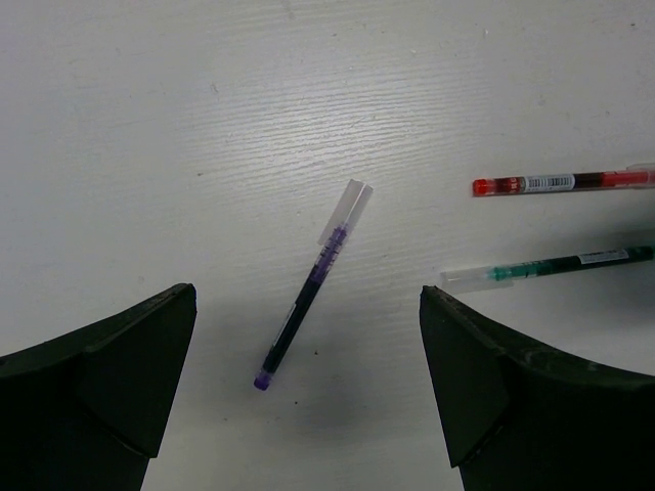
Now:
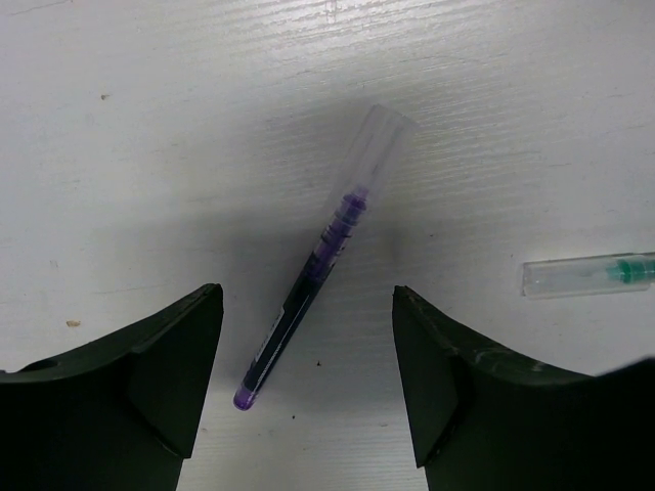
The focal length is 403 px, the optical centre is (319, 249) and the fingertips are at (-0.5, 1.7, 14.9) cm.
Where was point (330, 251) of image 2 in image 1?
[326, 261]
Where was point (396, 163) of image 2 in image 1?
[362, 211]
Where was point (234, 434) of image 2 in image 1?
[250, 422]
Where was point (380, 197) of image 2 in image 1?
[353, 231]
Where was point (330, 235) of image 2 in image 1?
[326, 252]
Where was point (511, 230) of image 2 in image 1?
[430, 252]
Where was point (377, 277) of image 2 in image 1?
[352, 285]
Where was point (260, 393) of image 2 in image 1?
[274, 375]
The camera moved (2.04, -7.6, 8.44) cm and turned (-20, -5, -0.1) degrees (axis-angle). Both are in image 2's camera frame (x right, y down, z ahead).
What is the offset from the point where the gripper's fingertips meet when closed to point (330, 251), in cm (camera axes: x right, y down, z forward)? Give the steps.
Same point in image 1: (326, 261)
Lens distortion: small
With the camera's turn undone = (326, 261) rotated by (20, 5, 0.1) degrees = (363, 115)
Parallax in y = 115 − 251 = -136 px
Pixels from centre = 115 − 249 = -134 px
Depth = (focal length × move down − pixels from centre × move ahead) ÷ parallax = (403 × (-7.6) − (-134) × 8.44) ÷ (-136) = (-3062.8 − (-1130.96)) ÷ (-136) = -1931.84 ÷ (-136) = 14.2 cm
Right of the camera = (x − centre x) × depth ÷ focal length = (330 − 319) × 14.2 ÷ 403 = 0.4 cm
Down from the camera = (y − centre y) × depth ÷ focal length = (251 − 249) × 14.2 ÷ 403 = 0.1 cm
From the fingertips = (right, down, depth) − fingertips = (0.4, 0.1, 14.2) − (-0.5, 1.7, 14.9) = (0.9, -1.6, -0.7) cm
Is that point where the fingertips would close? maybe
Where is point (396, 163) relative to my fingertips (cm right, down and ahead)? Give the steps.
Same point in image 1: (362, 211)
Lens distortion: small
With the camera's turn undone = (362, 211) rotated by (20, 5, 0.1) degrees = (405, 56)
Parallax in y = 56 − 163 = -107 px
Pixels from centre = 56 − 249 = -193 px
Depth = (focal length × move down − pixels from centre × move ahead) ÷ parallax = (403 × (-7.6) − (-193) × 8.44) ÷ (-107) = (-3062.8 − (-1628.92)) ÷ (-107) = -1433.88 ÷ (-107) = 13.4 cm
Right of the camera = (x − centre x) × depth ÷ focal length = (396 − 319) × 13.4 ÷ 403 = 2.6 cm
Down from the camera = (y − centre y) × depth ÷ focal length = (163 − 249) × 13.4 ÷ 403 = -2.9 cm
From the fingertips = (right, down, depth) − fingertips = (2.6, -2.9, 13.4) − (-0.5, 1.7, 14.9) = (3.1, -4.6, -1.5) cm
Is that point where the fingertips would close? no
